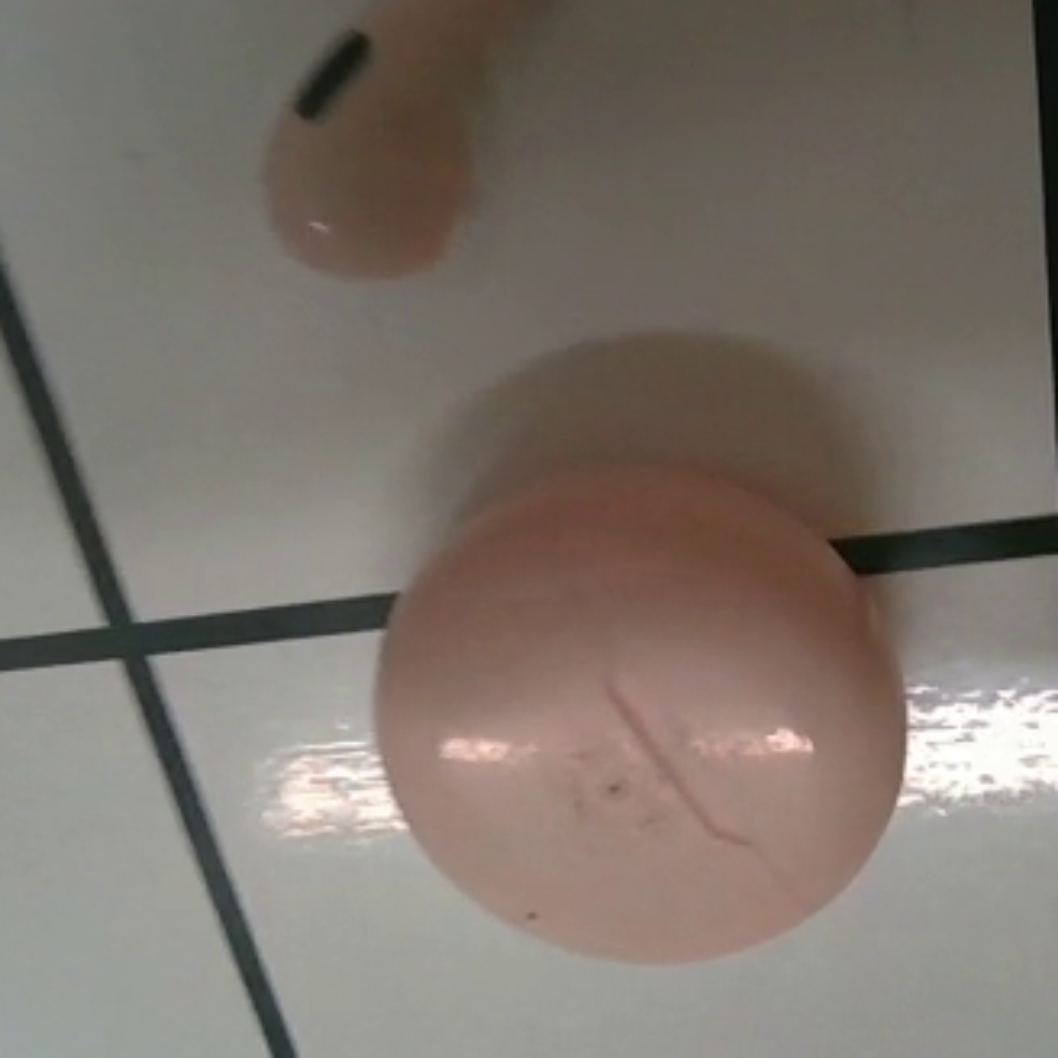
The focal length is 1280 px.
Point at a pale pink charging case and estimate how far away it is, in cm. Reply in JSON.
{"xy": [643, 691], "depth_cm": 11.0}
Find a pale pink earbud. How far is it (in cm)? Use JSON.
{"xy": [369, 159], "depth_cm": 10.3}
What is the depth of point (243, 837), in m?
0.15
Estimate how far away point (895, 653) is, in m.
0.12
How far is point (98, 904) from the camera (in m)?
0.16
